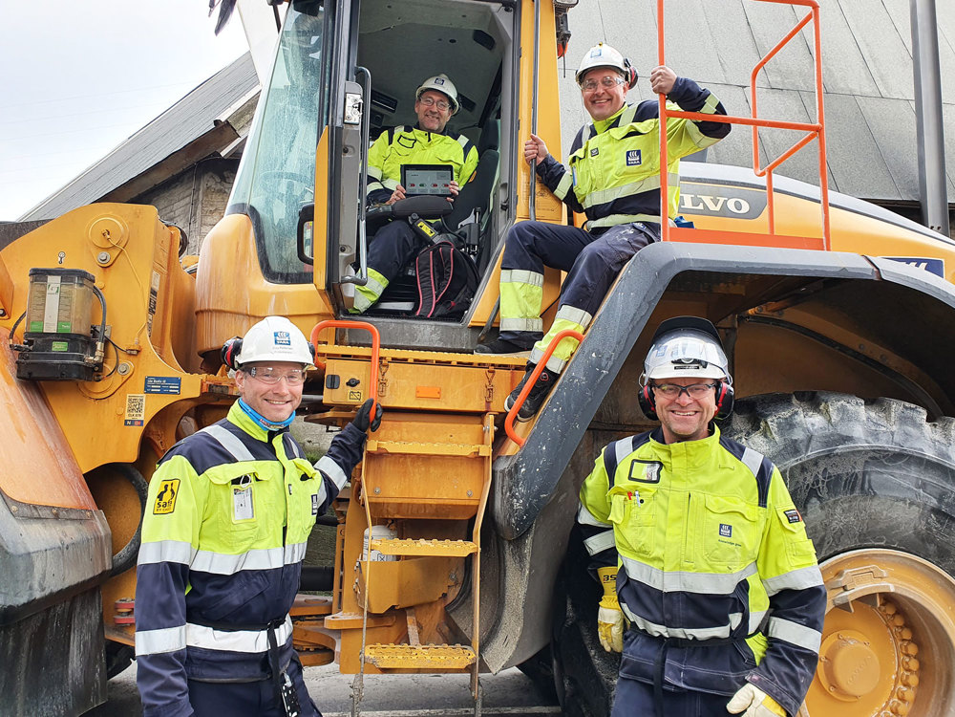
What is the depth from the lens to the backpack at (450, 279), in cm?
326.4
